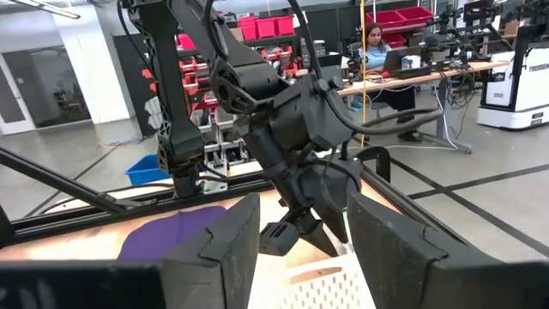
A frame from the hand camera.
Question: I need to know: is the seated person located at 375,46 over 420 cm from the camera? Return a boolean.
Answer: false

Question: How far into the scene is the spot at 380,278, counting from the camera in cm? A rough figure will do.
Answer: around 8 cm

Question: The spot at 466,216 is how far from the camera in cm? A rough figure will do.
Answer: around 168 cm

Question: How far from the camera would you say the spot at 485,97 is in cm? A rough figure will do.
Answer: around 300 cm

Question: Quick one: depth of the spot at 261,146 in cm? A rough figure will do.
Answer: around 32 cm

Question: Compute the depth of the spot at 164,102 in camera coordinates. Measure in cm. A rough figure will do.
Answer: around 49 cm

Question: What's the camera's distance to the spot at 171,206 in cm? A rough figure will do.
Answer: around 57 cm

